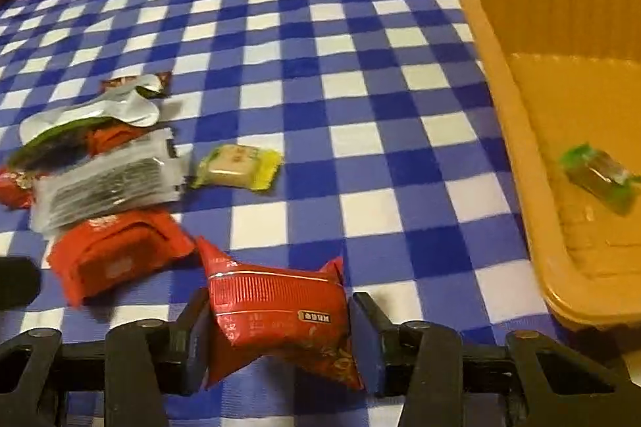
1. Quick one: the tray at (632, 66) or the small red candy packet at (102, 253), which is farther out from the camera?
the tray
2. Before I do anything, I need to know how wide the small red candy packet at (102, 253) is.
0.033 meters
3. how far between the tray at (632, 66) and the small red candy packet at (102, 253)
0.375 meters
